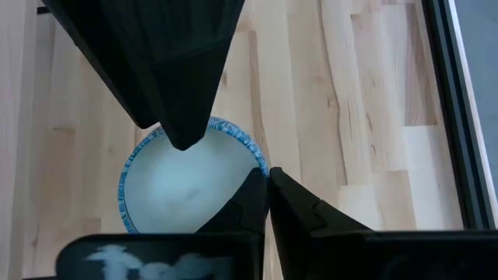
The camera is 33 cm above the work surface.
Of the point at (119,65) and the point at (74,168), the point at (119,65) is higher.
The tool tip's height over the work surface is 22 cm.
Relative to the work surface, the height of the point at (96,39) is 26 cm.
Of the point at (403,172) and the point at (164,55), the point at (164,55) is higher.
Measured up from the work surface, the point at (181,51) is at 27 cm.
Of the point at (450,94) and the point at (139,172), the point at (139,172) is higher.
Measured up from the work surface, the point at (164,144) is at 23 cm.
